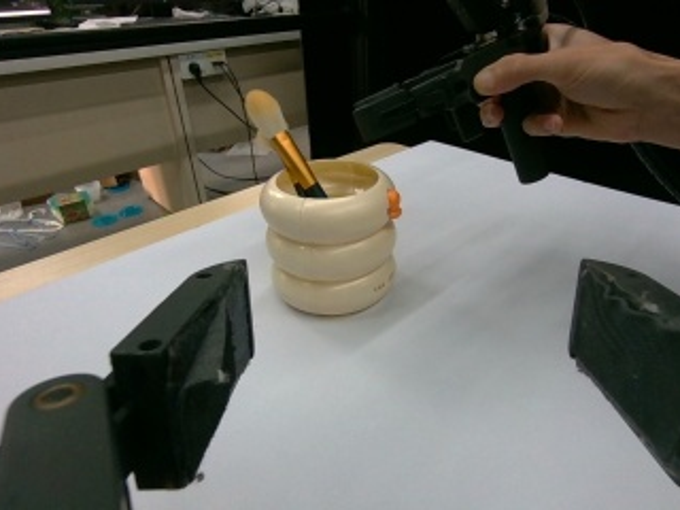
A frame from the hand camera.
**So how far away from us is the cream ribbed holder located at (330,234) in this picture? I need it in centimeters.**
I'd say 31.9 cm.

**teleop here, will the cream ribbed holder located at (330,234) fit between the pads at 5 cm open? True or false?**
False

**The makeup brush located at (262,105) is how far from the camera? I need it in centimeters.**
Around 33.3 cm.

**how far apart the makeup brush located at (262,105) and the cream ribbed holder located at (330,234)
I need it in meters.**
Best guess: 0.108 m.

